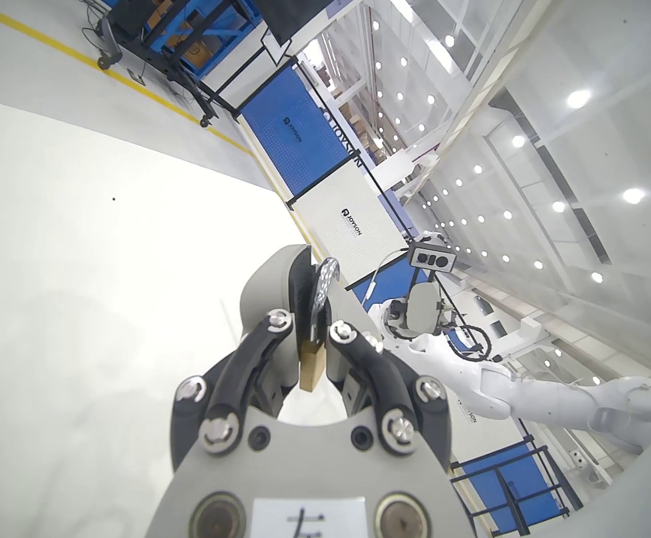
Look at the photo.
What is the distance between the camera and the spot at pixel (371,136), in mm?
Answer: About 6635 millimeters
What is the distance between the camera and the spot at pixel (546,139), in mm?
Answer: About 3888 millimeters
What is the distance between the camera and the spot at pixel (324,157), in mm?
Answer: About 3313 millimeters
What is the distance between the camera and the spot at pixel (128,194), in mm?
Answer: About 267 millimeters
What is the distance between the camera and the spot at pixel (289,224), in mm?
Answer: About 756 millimeters
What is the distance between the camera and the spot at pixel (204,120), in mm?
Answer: About 2353 millimeters
